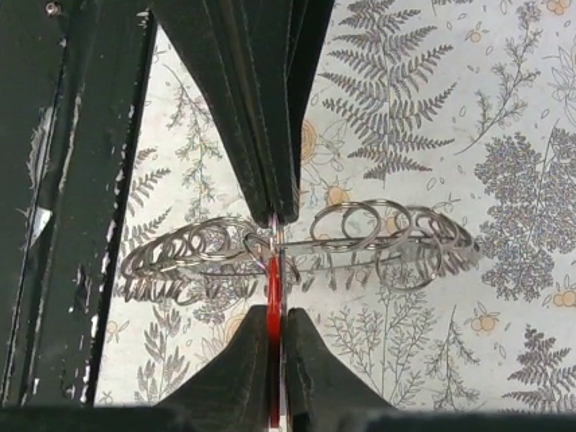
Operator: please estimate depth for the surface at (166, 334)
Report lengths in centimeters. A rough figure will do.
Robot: 37
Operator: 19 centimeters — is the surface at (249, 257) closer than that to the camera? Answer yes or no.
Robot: no
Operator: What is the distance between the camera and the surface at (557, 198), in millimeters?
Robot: 378
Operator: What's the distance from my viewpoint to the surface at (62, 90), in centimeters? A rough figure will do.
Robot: 41
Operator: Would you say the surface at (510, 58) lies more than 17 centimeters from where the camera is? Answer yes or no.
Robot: yes
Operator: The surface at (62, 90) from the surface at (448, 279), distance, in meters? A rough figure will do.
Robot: 0.32
